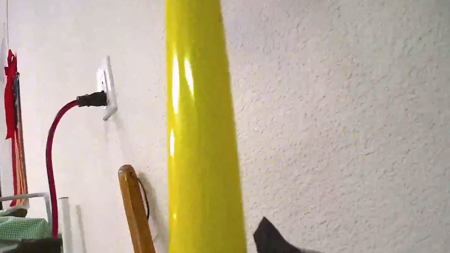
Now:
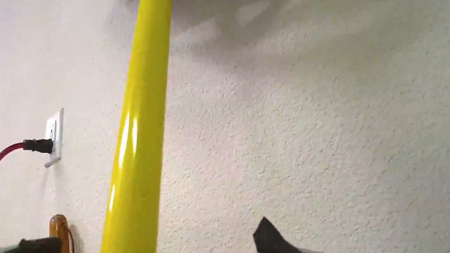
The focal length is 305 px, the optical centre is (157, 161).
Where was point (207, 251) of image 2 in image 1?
[292, 180]
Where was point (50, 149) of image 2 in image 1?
[105, 101]
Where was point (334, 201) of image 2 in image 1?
[443, 100]
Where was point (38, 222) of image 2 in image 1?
[108, 176]
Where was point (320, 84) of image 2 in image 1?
out of view
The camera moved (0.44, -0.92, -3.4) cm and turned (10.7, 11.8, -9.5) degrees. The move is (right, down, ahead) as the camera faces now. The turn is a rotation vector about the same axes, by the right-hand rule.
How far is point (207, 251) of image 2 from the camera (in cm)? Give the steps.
Same point in image 1: (292, 180)
Lens distortion: small
Corrected for the turn = (292, 180) rotated by (-10.7, -11.8, 9.5) degrees = (216, 252)
Disparity in x = 216 - 207 = 9 px, too small to triangulate
Depth by eye ≈ 31.9 cm
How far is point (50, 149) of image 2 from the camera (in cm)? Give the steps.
Same point in image 1: (105, 101)
Lens distortion: small
Corrected for the turn = (105, 101) rotated by (-10.7, -11.8, 9.5) degrees = (46, 144)
Disparity in y = 144 - 149 = -5 px, too small to triangulate
Depth by eye ≈ 62.3 cm
